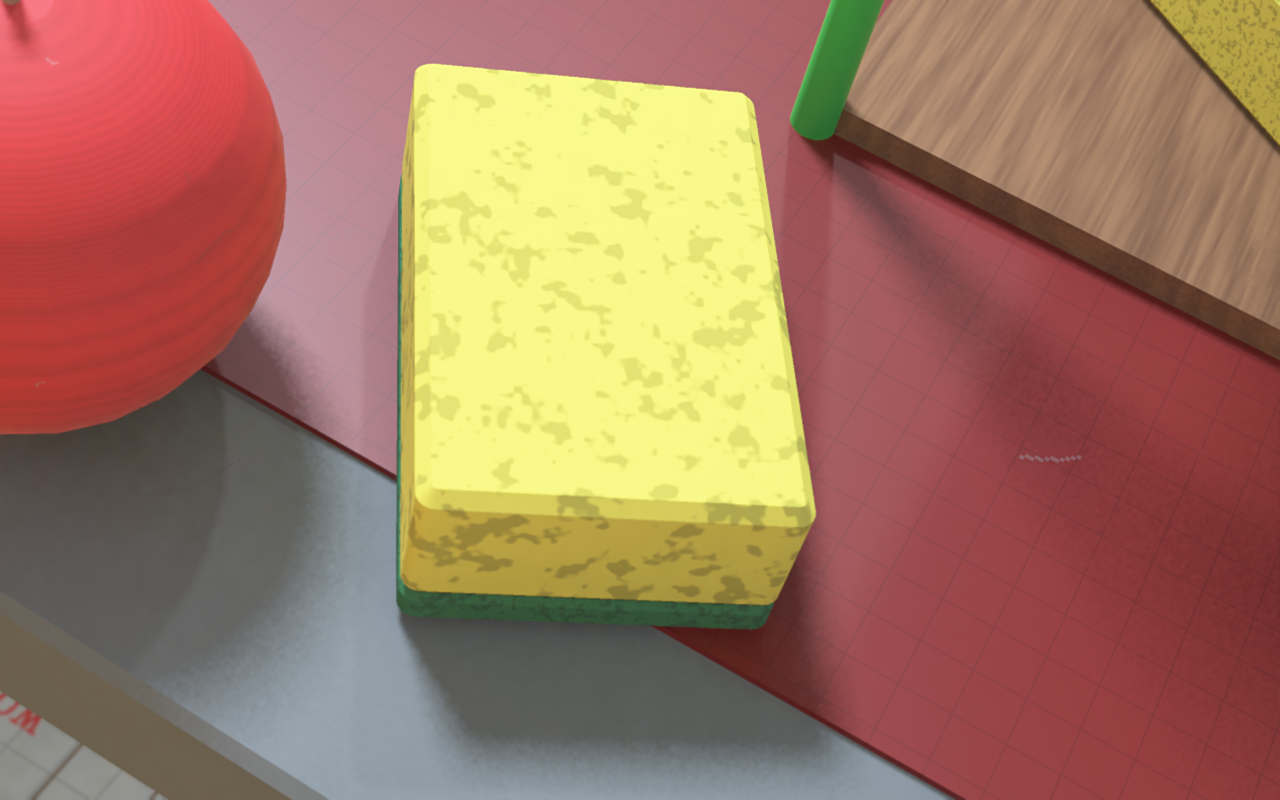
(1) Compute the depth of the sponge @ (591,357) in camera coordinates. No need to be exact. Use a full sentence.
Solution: From the lens, the sponge @ (591,357) is about 271 millimeters away.
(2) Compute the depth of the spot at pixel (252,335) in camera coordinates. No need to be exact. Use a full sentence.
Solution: From the lens, the spot at pixel (252,335) is about 301 millimeters away.
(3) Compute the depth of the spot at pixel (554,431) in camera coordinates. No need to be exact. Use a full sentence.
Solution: From the lens, the spot at pixel (554,431) is about 262 millimeters away.
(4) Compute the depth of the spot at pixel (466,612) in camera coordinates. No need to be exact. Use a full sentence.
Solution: From the lens, the spot at pixel (466,612) is about 275 millimeters away.
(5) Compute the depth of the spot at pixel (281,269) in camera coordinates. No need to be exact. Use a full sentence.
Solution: From the lens, the spot at pixel (281,269) is about 310 millimeters away.
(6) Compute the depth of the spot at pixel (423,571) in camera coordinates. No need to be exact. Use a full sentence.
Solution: From the lens, the spot at pixel (423,571) is about 265 millimeters away.
